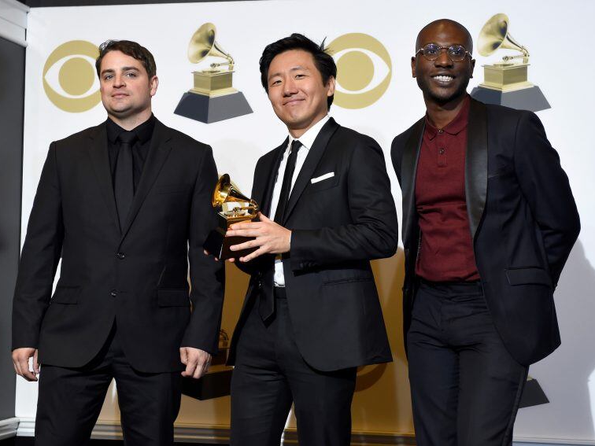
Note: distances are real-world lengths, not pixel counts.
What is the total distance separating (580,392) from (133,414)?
2588 mm

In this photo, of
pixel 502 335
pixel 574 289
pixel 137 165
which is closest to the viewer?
pixel 502 335

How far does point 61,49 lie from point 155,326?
261cm

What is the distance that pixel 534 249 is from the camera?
2.33 metres

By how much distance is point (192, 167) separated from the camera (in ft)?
8.77

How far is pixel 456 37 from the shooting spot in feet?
7.97

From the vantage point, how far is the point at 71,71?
4436mm

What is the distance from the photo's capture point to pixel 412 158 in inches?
98.5

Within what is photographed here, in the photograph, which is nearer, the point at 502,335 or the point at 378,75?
the point at 502,335

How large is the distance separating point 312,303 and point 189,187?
690 mm

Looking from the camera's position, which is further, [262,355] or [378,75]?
[378,75]

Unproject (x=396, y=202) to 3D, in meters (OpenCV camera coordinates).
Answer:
(0.56, -0.12, 4.04)

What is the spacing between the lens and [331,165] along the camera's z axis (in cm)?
240

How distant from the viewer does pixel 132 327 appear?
2.47m

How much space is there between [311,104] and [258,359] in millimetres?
916

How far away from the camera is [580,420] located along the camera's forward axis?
3922 mm

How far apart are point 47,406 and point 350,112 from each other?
2.43 m

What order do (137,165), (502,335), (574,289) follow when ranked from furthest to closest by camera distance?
1. (574,289)
2. (137,165)
3. (502,335)

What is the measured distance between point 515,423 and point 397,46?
7.41ft

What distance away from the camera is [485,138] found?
234 cm

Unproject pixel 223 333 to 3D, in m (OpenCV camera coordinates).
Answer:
(-0.44, 0.65, 4.14)

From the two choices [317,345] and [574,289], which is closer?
[317,345]

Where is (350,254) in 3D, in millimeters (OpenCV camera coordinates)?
(171, 102, 2281)
